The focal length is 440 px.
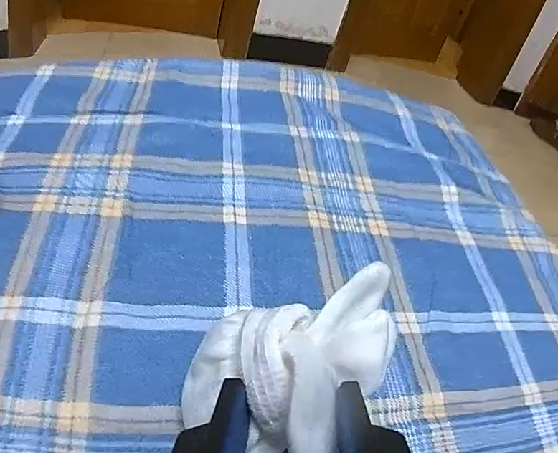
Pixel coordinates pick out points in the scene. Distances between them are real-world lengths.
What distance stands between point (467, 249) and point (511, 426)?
0.391 ft

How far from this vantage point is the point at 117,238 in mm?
205

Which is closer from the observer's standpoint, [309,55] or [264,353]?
[264,353]

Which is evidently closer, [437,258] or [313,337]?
[313,337]

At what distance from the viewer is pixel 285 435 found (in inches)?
4.44

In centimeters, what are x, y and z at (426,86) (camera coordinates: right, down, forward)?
(72.2, -71.6, 204.6)

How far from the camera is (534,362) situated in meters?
0.207

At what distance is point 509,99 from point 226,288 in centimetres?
246.1

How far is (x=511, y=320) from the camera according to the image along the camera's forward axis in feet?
0.742

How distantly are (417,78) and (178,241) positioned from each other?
2.173 meters

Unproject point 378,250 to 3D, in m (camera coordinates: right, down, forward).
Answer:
(0.055, 0.013, 0.240)

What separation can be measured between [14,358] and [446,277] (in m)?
0.223

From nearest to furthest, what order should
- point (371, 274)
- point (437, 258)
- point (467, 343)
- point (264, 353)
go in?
point (264, 353), point (371, 274), point (467, 343), point (437, 258)

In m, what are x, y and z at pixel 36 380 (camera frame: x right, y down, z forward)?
(-0.095, 0.057, 0.144)

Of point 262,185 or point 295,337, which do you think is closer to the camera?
point 295,337

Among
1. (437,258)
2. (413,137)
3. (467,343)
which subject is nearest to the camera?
(467,343)

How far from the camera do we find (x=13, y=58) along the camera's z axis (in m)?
1.453

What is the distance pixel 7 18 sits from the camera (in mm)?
1332

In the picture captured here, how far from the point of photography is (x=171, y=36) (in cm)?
176.7

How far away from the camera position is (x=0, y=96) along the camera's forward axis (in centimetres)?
27.3

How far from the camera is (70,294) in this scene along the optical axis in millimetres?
176

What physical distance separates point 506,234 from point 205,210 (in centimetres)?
20.8

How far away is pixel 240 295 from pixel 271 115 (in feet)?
0.528
